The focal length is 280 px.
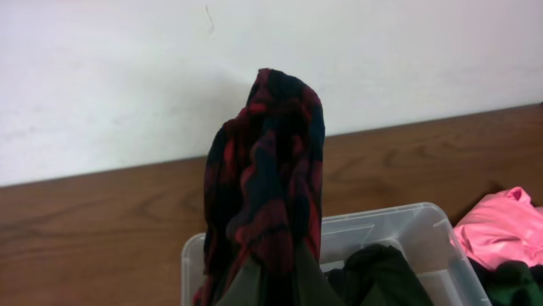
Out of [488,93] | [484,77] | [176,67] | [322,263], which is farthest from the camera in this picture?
[488,93]

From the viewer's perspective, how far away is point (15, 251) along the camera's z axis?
47.8 centimetres

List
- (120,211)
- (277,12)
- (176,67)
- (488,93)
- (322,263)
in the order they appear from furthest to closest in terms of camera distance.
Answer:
(488,93) > (120,211) > (322,263) > (176,67) > (277,12)

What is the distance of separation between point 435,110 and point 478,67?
0.13 m

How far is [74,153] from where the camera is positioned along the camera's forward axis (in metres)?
0.51

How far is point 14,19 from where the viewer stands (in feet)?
1.04

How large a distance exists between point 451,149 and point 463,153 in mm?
28

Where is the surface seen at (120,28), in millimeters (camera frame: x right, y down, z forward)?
(-196, -159, 348)

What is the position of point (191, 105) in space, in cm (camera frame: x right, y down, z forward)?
(-14.4, -8.4, 48.2)

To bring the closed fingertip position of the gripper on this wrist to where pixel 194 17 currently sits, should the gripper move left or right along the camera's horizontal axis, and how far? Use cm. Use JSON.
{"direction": "left", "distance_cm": 10.2}

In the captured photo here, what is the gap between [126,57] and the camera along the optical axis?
1.252 ft

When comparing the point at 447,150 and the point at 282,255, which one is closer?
the point at 282,255

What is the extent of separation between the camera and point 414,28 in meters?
0.46

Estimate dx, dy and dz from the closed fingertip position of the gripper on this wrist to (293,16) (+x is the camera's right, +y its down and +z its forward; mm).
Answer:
(29, -228, 294)

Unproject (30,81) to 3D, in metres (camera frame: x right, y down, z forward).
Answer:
(-0.337, -0.101, 0.379)

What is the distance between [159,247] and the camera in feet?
1.62

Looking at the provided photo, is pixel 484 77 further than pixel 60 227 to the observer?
Yes

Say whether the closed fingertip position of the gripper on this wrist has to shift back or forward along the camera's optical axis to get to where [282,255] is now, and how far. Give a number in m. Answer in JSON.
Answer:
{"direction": "back", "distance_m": 0.020}

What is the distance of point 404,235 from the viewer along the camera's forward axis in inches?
18.84

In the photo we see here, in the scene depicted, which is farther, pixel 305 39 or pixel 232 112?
pixel 232 112

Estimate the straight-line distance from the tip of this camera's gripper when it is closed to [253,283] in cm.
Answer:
3.0

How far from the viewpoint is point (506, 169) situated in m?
0.63

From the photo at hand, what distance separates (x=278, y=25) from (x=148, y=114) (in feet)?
0.86

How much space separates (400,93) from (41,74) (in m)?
0.64

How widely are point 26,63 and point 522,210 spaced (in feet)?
2.77

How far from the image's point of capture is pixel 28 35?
332 millimetres

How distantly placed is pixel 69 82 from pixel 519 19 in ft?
2.52
